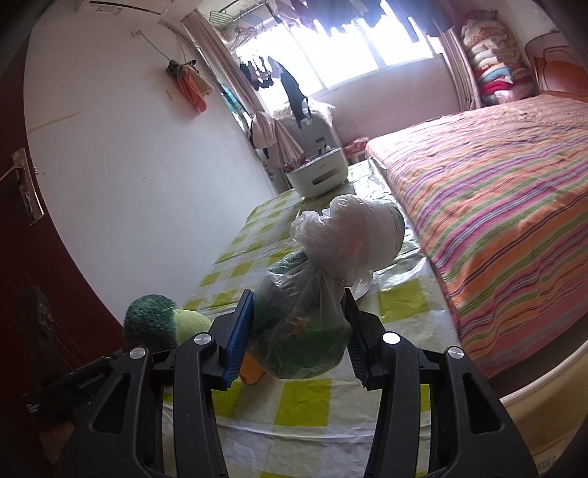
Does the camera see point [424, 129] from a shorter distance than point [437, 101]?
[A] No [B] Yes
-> [B] Yes
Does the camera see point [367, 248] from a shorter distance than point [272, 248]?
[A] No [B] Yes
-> [B] Yes
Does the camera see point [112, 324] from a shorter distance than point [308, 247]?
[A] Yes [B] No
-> [B] No
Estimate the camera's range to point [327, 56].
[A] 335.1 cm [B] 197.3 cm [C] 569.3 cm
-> [B] 197.3 cm
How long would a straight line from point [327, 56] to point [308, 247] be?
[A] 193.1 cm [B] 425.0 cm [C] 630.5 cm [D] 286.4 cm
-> [D] 286.4 cm
